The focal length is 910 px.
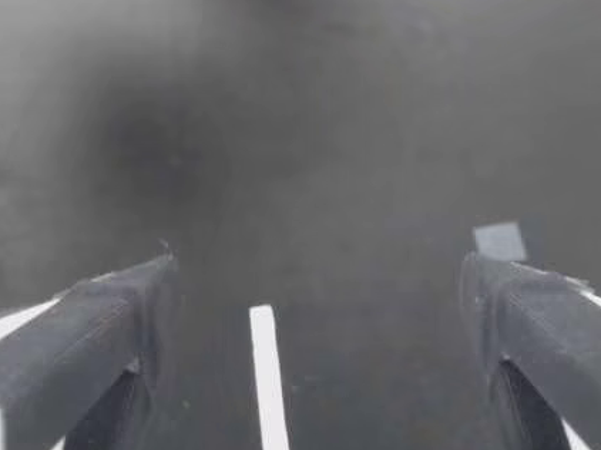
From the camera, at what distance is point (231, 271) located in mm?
393

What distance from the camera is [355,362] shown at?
365 millimetres

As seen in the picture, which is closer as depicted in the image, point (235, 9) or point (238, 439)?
point (238, 439)

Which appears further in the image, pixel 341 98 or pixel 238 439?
pixel 341 98

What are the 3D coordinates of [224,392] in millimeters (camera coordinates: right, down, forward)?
(-31, 67, 365)

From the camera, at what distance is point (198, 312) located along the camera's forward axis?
38.4 cm

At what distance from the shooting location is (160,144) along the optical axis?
0.43m

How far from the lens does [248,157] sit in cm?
42.2

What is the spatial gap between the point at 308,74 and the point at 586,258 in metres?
0.16

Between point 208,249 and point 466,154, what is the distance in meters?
0.12

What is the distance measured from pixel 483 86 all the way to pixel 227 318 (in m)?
0.16

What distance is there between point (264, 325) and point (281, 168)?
0.08m

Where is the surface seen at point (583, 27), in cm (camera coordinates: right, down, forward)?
(13.7, -9.6, 43.8)

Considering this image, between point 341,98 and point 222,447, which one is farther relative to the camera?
point 341,98

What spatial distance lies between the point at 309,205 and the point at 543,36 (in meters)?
0.14

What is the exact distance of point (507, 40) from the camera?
44.0 cm

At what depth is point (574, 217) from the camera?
387mm

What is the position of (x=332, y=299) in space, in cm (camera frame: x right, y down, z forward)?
(1.3, 3.1, 38.0)

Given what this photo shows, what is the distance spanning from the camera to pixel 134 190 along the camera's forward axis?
16.54 inches

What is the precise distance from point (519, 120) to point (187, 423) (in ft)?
0.66

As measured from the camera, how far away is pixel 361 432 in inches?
13.78
